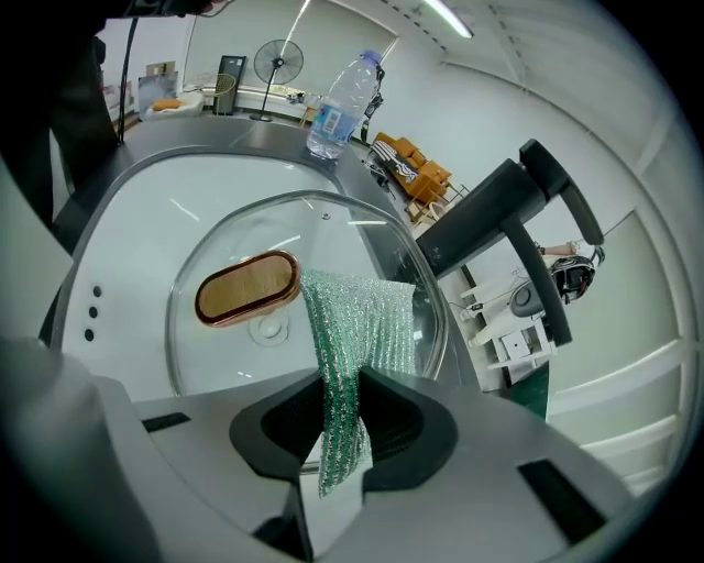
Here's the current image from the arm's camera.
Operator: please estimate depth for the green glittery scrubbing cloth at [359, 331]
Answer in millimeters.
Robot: 103
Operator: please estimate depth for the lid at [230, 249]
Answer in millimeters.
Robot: 196
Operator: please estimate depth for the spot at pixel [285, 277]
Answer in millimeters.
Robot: 91
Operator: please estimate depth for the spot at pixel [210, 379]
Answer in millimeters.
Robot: 139
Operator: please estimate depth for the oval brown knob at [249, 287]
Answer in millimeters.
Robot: 88
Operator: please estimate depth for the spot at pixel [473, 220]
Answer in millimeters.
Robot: 113
